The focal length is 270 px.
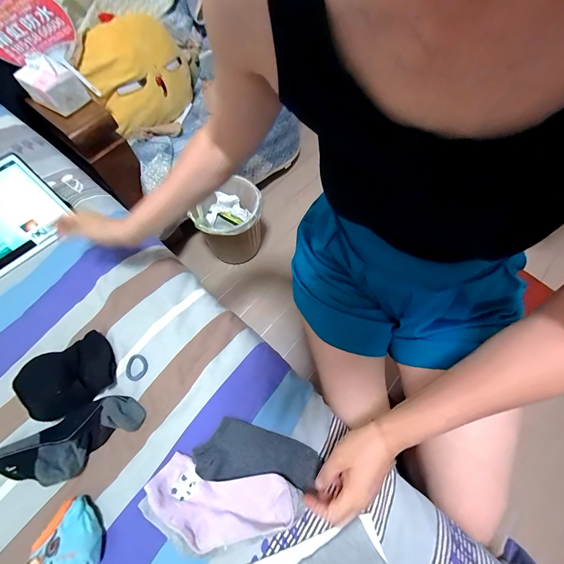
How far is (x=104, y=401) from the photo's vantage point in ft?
1.39

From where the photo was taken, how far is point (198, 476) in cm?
38.2

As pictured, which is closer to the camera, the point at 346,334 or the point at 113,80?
the point at 346,334

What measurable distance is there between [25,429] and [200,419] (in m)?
0.29

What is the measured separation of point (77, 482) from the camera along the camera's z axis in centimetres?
40.8

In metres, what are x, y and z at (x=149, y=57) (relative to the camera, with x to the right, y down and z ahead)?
(-0.438, -0.738, 0.905)

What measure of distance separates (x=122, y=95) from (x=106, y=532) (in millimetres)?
1105

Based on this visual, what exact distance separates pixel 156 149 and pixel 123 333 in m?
0.70

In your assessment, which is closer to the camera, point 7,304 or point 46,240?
point 7,304

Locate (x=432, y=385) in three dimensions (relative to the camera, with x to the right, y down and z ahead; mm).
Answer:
(174, 119, 316)

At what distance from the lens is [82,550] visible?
1.145 feet

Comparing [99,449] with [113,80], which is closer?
[99,449]

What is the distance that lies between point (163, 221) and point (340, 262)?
30.4 centimetres

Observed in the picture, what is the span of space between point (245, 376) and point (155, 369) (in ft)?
0.49

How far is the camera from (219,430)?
1.347 ft

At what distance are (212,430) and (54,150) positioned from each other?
0.82 meters

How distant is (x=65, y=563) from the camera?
34.0cm

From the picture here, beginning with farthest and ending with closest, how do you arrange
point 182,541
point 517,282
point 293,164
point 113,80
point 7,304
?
point 293,164
point 113,80
point 7,304
point 517,282
point 182,541

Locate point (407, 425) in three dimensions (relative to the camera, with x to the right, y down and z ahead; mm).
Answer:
(137, 157, 301)

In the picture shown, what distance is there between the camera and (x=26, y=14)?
0.78 m

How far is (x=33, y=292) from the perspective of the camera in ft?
1.76

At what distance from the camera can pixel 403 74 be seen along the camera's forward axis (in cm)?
18.0

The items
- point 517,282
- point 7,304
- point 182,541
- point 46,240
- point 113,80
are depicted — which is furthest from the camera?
point 113,80
